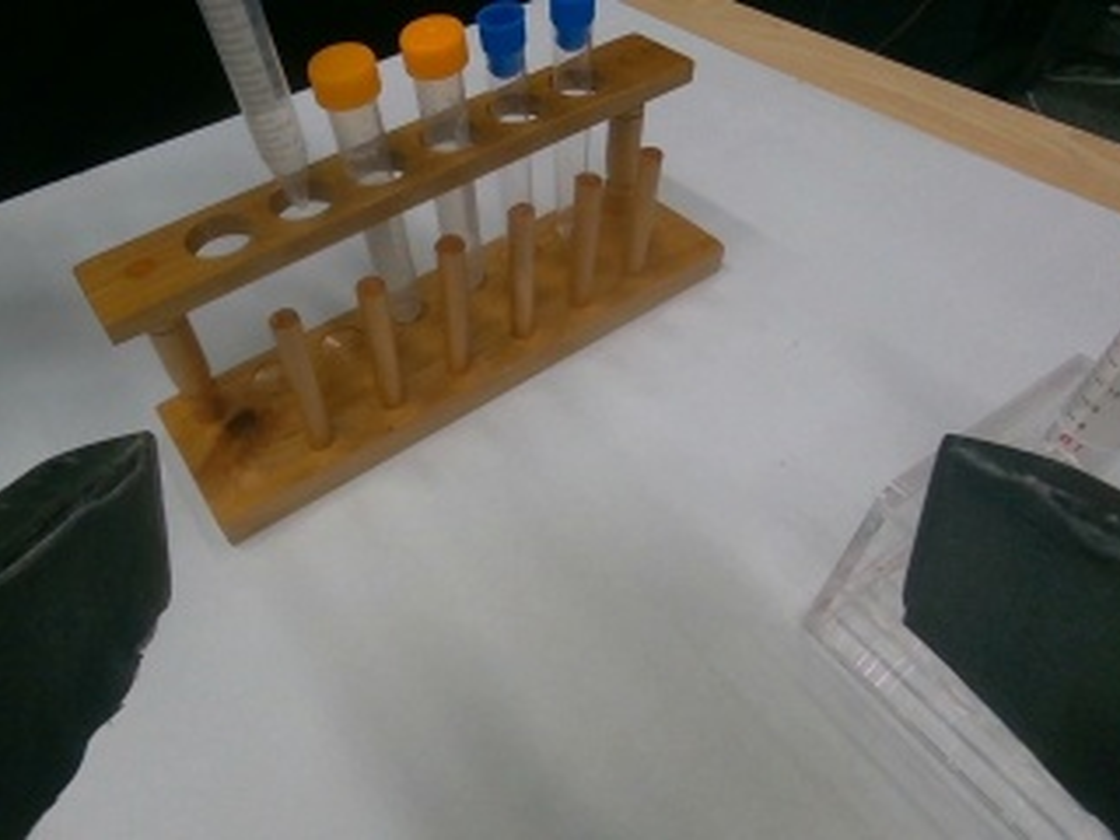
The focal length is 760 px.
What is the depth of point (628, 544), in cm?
25.7
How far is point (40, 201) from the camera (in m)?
0.430
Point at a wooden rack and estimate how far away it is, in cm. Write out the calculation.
Pixel: (285, 425)
Edge pixels: (180, 391), (638, 135)
Span in the image = sqrt((638 - 180)^2 + (391 - 135)^2) = 525 px
Actual span: about 21.3 cm
Depth = focal length * actual span / span in the image = 760 * 21.3 / 525 = 30.8 cm
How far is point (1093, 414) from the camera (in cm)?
18.3
